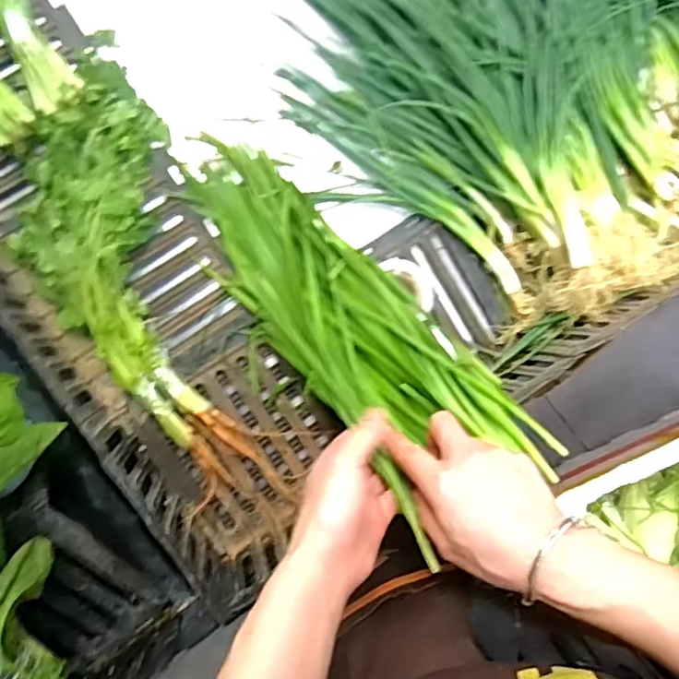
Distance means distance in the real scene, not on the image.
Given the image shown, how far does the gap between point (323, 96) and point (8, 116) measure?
27.4 centimetres

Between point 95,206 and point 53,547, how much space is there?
10.90 inches

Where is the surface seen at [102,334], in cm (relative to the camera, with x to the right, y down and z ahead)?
(-19.9, -0.4, 49.2)

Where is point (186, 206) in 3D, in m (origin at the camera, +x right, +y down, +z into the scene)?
(-0.138, -0.121, 0.531)

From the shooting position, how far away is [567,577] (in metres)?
0.34

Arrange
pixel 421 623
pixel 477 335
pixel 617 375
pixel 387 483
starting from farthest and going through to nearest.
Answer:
pixel 617 375 > pixel 477 335 > pixel 387 483 > pixel 421 623

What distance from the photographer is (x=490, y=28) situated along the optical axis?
21.45 inches

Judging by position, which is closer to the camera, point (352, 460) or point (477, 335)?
point (352, 460)

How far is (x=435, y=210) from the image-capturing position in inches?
22.35

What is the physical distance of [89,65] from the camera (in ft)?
1.69

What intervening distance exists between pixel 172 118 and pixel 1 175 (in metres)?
0.16

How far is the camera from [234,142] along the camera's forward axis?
0.55 meters

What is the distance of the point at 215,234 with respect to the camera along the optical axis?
0.54 meters

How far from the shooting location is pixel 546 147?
529 millimetres

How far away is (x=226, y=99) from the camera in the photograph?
21.76 inches

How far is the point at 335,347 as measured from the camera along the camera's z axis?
492 millimetres

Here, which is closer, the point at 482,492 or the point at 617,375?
the point at 482,492

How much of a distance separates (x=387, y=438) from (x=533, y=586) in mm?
144

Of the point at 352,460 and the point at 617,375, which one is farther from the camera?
the point at 617,375

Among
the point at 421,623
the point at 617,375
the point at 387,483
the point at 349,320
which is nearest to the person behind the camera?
the point at 421,623

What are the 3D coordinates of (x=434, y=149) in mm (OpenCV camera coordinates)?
(91, -183, 565)

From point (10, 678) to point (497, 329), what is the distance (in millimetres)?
497

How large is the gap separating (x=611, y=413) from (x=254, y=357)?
104.4cm
